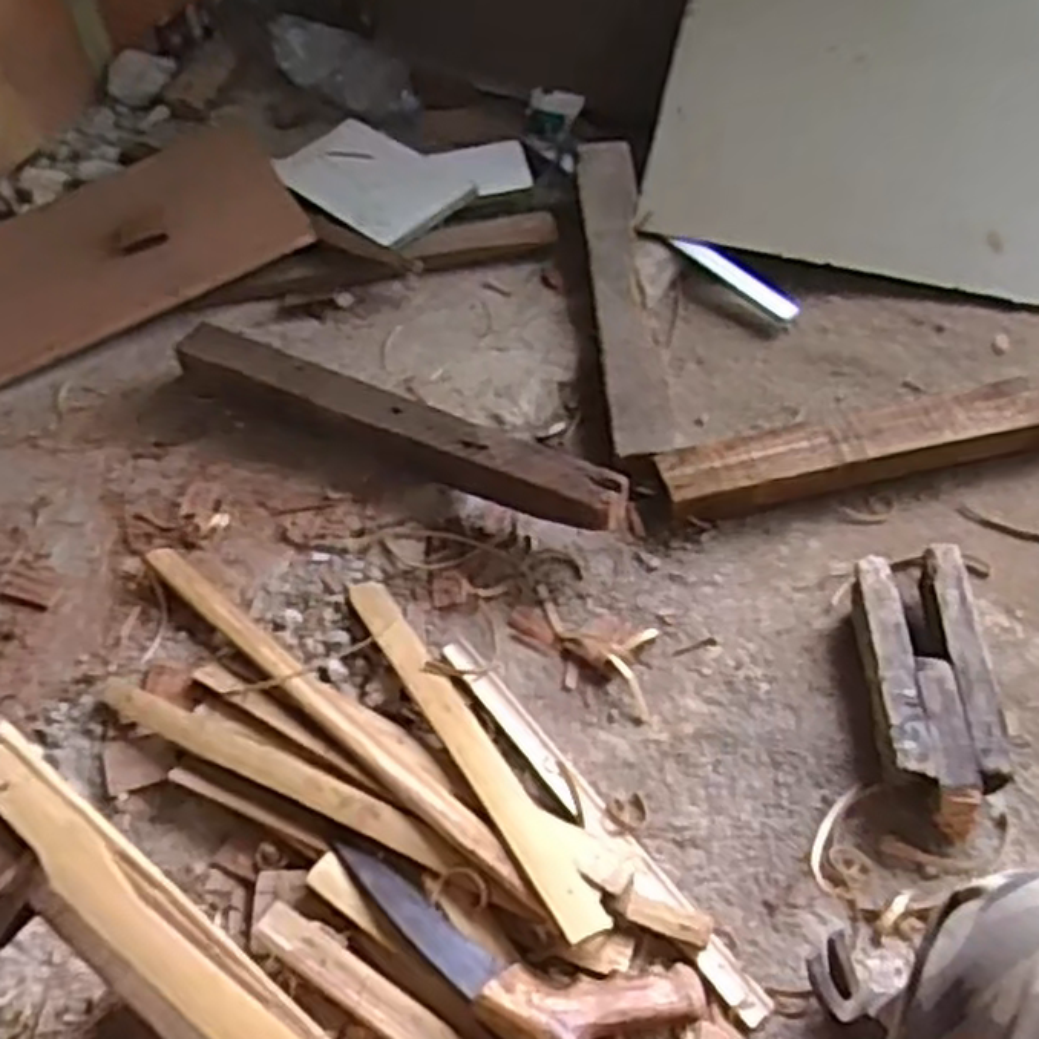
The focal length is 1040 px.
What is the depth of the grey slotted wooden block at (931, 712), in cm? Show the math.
Edges: (910, 562), (965, 839)
True size ≈ 23.5 cm
Apparent size = √((965 - 910)² + (839 - 562)²) = 282 px
Depth = focal length · true size / apparent size = 1040 · 23.5 / 282 = 86.7 cm
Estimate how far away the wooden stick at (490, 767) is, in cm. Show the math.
Edges: (361, 583), (595, 936)
True size ≈ 34.5 cm
Apparent size = √((595 - 361)² + (936 - 583)²) = 424 px
Depth = focal length · true size / apparent size = 1040 · 34.5 / 424 = 84.6 cm
